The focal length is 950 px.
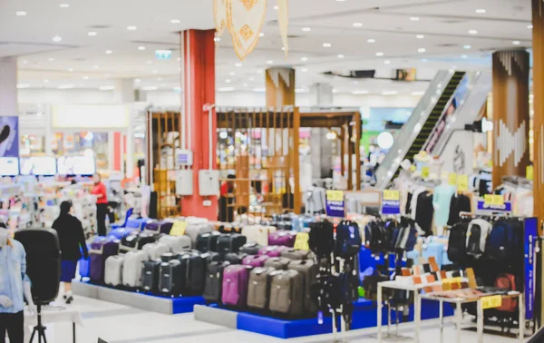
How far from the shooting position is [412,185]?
1770 centimetres

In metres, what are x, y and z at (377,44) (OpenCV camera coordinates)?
(2.22, -2.66, 19.89)

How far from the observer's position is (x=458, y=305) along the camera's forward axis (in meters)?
7.98

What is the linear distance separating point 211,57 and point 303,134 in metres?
21.2

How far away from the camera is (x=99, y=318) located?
1095cm

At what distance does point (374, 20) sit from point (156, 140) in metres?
5.05

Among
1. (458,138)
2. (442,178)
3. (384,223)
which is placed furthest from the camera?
(458,138)

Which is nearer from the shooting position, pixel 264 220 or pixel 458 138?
pixel 264 220

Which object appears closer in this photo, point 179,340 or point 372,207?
point 179,340

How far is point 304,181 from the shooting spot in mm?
23891

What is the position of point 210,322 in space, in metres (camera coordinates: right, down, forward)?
(-0.67, 1.66, 10.40)

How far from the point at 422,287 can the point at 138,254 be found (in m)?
4.48

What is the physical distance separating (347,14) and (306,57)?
22.8 feet

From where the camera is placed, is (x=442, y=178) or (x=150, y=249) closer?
(x=150, y=249)

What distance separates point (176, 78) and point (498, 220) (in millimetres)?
19109

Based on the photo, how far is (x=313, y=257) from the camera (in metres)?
10.1

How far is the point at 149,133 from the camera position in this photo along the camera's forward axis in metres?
18.2

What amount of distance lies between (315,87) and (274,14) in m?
16.0

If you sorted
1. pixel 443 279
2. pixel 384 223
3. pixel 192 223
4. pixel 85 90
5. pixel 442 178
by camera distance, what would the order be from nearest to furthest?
pixel 443 279
pixel 384 223
pixel 192 223
pixel 442 178
pixel 85 90

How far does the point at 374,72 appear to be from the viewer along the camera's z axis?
96.1 feet

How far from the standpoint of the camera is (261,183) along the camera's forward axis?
19266 millimetres

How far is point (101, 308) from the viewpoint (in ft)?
38.3

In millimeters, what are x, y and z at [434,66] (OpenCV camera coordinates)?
(4378, -2817, 25469)
